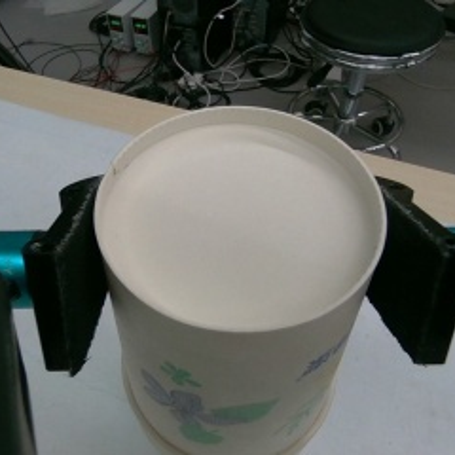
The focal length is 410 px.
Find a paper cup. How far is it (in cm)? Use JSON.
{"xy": [241, 217], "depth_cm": 8.9}
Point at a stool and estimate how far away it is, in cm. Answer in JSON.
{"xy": [370, 36], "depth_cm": 87.0}
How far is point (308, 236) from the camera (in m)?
0.086
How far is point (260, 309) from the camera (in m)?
0.076
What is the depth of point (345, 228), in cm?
8.6
